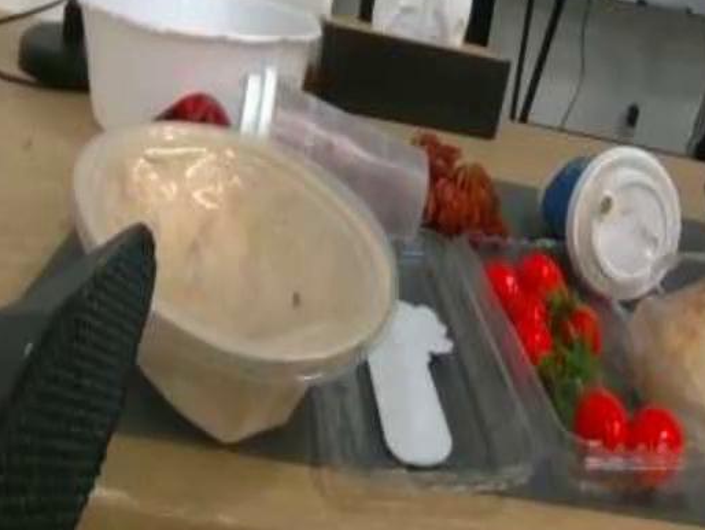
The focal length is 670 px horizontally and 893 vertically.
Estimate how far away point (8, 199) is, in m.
0.436
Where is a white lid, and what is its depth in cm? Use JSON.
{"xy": [624, 229], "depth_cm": 47.0}
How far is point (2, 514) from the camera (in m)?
0.071
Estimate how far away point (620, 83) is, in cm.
300.6
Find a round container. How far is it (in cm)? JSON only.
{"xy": [166, 37], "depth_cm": 49.7}
